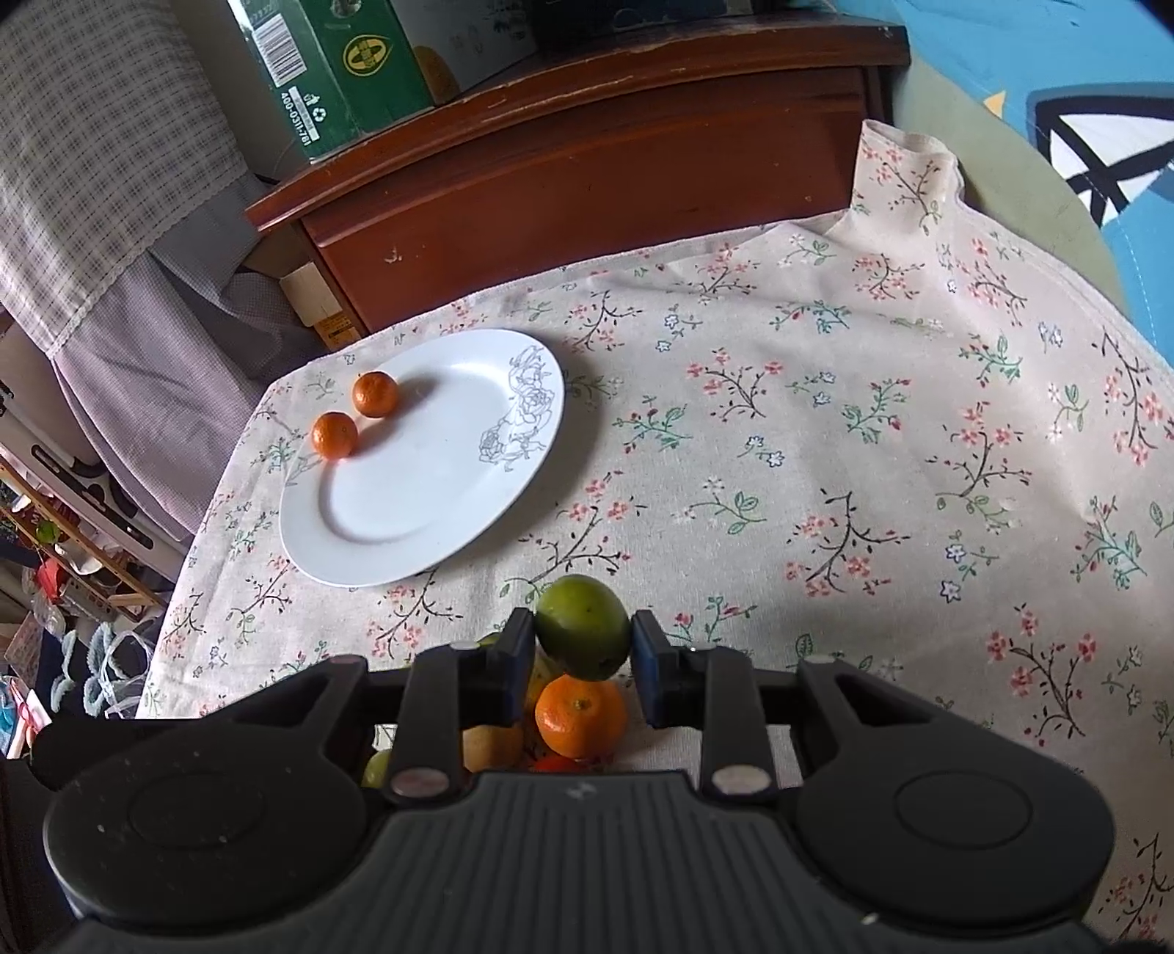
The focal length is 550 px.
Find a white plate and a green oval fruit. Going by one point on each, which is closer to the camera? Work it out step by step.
White plate: pixel (430, 475), depth ≈ 31.7 cm
Green oval fruit: pixel (580, 621), depth ≈ 13.6 cm
Compare the depths: 13.6 < 31.7
Closer to the camera: green oval fruit
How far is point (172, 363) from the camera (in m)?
0.503
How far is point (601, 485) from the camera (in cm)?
27.7
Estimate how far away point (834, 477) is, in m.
0.236
